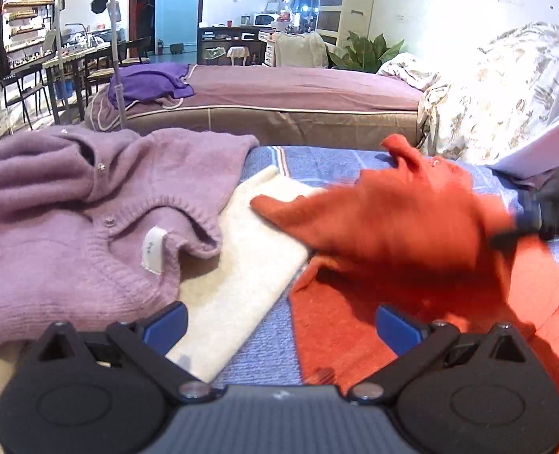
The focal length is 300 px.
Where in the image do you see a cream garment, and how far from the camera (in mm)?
[246, 272], 304 mm

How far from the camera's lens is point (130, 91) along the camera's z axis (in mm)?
782

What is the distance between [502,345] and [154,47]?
5679mm

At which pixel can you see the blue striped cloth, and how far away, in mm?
(317,165), 503 mm

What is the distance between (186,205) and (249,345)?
6.17 inches

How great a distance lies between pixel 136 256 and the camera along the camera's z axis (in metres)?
0.27

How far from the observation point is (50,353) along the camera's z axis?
0.209ft

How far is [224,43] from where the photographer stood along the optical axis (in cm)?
409.8

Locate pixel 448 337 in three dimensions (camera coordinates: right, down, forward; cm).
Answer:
(5.3, 3.4, 7.8)

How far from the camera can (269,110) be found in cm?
87.9

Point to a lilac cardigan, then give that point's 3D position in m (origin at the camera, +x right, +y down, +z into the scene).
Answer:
(59, 224), at (-0.211, -0.004, 0.227)

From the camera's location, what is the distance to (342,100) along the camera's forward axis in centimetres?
97.8

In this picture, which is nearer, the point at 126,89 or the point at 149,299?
the point at 149,299

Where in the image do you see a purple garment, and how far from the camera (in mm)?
(147, 81), 803 mm

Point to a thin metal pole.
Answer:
(114, 44)

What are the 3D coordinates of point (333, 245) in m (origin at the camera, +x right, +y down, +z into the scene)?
(0.055, 0.019, 0.297)

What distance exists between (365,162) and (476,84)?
29.69 inches

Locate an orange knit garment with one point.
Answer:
[417,256]

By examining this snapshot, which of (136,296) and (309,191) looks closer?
(136,296)

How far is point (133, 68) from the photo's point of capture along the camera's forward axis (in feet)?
2.79

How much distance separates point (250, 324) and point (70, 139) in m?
0.29

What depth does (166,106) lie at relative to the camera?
0.80 meters

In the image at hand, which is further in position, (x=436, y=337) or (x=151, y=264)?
(x=151, y=264)
